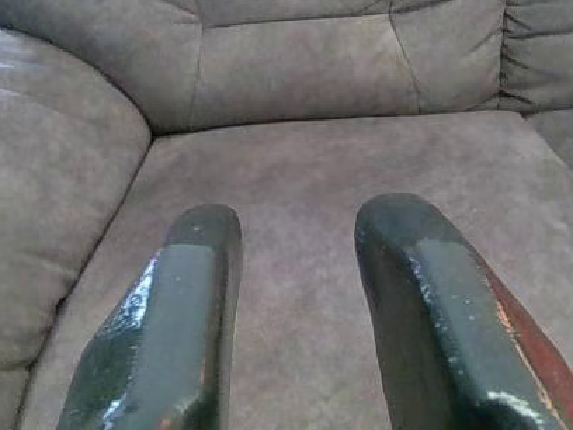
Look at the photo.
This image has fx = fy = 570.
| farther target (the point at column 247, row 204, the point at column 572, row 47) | the point at column 572, row 47 |
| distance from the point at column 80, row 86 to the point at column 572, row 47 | 57cm |
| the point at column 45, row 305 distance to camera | 45cm |
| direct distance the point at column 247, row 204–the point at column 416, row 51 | 29cm |
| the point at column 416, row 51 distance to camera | 66cm |
